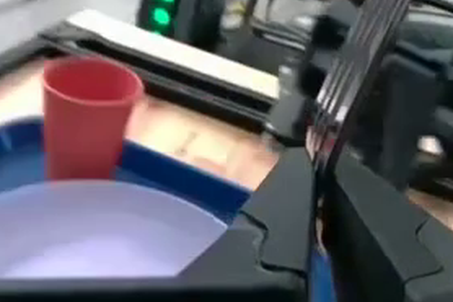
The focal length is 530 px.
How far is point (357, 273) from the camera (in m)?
0.077
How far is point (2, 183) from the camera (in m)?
0.450
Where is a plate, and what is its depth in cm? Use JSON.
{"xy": [56, 229], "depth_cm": 39.4}
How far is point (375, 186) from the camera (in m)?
0.087
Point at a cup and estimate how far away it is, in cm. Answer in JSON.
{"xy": [92, 87], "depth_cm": 46.7}
